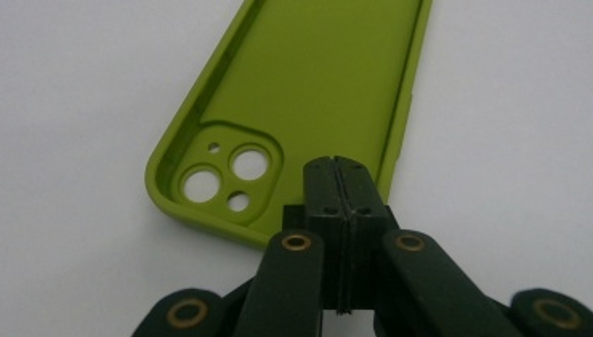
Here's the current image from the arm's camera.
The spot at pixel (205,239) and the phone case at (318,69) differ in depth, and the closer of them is the spot at pixel (205,239).
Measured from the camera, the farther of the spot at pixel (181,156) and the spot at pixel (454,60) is the spot at pixel (454,60).
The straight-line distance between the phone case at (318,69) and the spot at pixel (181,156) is 2.5 inches.
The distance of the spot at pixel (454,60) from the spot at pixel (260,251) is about 4.5 inches.
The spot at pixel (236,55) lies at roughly 5.8 inches from the camera.
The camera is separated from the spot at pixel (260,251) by 4.4 inches.
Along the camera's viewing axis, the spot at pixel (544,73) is 5.7 inches out.
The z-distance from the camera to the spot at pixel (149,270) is 4.3 inches.
